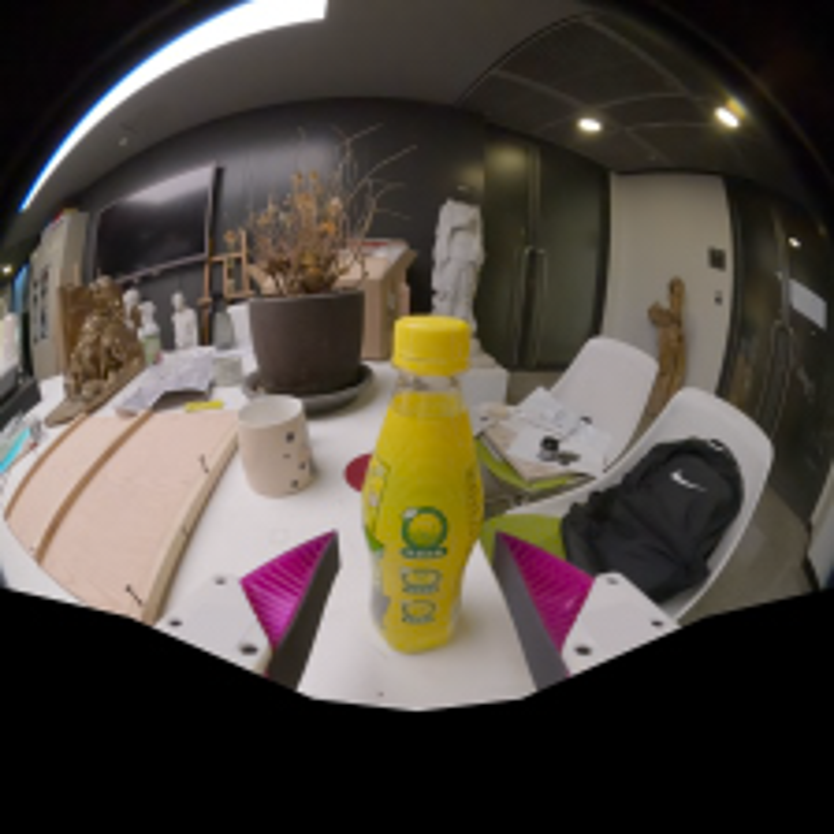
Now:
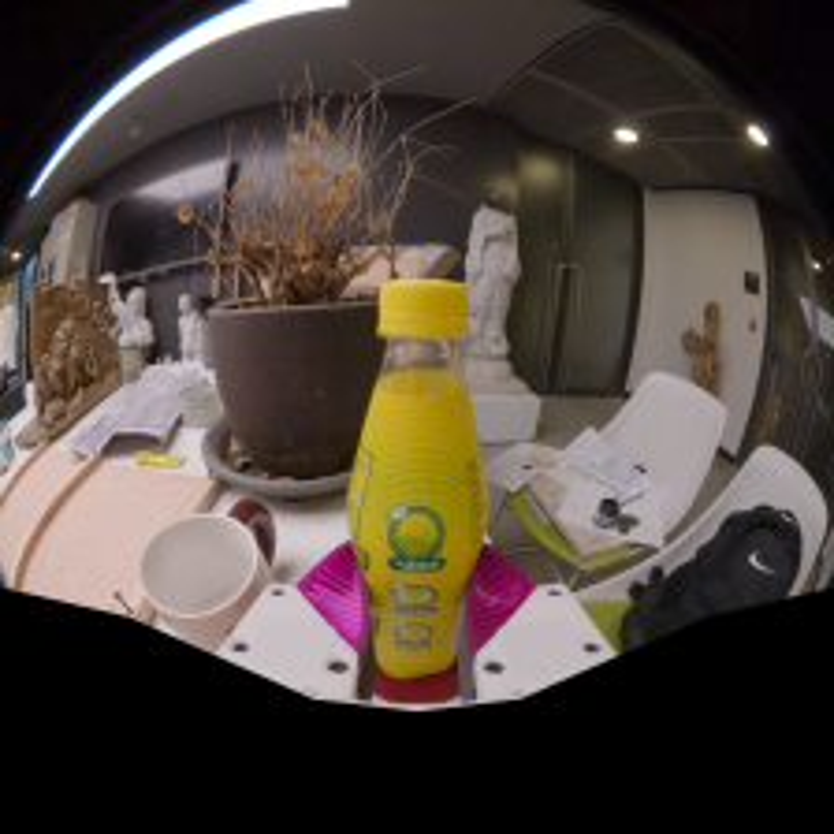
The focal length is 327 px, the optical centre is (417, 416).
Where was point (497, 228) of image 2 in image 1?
[462, 219]
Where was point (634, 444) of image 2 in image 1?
[580, 399]
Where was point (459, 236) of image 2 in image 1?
[427, 227]
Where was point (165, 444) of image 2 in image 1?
[206, 397]
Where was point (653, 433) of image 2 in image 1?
[595, 388]
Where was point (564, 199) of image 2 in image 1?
[530, 186]
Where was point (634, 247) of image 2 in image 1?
[600, 229]
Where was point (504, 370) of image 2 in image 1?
[472, 346]
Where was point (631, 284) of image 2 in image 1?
[597, 264]
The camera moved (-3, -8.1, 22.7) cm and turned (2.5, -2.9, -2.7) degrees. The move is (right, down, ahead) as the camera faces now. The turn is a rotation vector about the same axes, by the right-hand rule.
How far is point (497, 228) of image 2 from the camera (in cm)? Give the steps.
In image 1: (462, 219)
Lens distortion: too large to triangulate
Estimated depth: about 176.7 cm
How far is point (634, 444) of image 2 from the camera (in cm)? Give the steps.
In image 1: (580, 399)
Lens distortion: too large to triangulate
Estimated depth: about 93.0 cm
